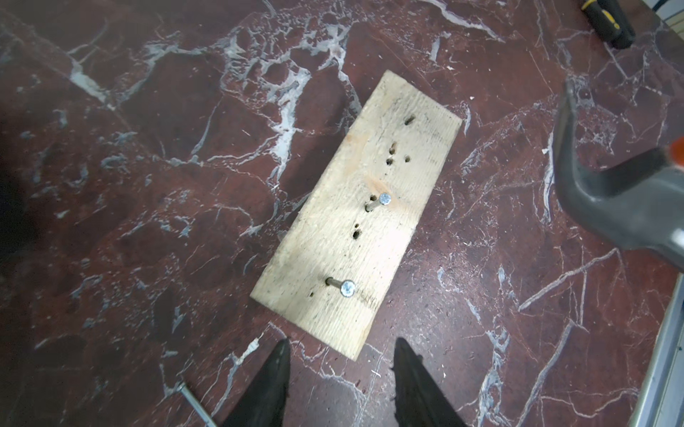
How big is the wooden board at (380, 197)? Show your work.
True size ≈ 19.9 cm
Edge pixels: (302, 328), (437, 103)
Size in the image = √((437 − 302)² + (328 − 103)²) = 262 px
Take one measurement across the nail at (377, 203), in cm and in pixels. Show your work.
True size ≈ 2.0 cm
Edge pixels: (367, 211), (389, 195)
Size in the image = √((389 − 367)² + (211 − 195)²) = 27 px
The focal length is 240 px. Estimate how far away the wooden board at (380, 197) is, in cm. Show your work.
Distance from the camera = focal length × true size / size in the image = 240 × 19.9 / 262 = 18.2 cm
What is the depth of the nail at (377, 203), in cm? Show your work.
Distance from the camera = focal length × true size / size in the image = 240 × 2.0 / 27 = 17.8 cm
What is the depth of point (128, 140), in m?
0.195
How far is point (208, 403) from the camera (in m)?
0.168
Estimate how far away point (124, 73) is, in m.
0.206
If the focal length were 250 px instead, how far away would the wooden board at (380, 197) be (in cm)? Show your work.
Distance from the camera = focal length × true size / size in the image = 250 × 19.9 / 262 = 19.0 cm
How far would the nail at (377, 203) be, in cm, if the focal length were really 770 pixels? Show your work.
Distance from the camera = focal length × true size / size in the image = 770 × 2.0 / 27 = 57.0 cm
